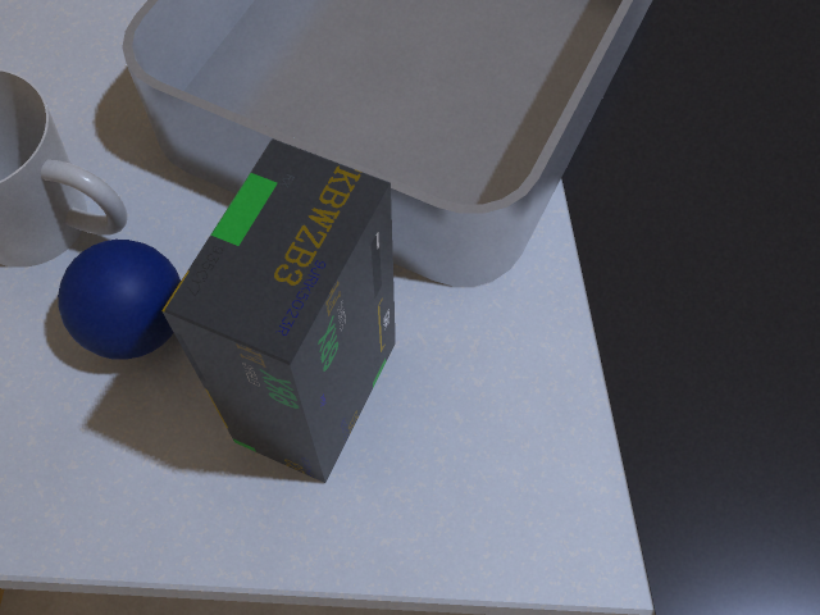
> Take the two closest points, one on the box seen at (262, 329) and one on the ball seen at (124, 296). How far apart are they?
4.6 centimetres
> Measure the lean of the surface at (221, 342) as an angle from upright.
1°
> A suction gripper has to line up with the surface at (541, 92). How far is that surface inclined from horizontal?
0°
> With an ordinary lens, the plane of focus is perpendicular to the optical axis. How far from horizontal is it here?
27°
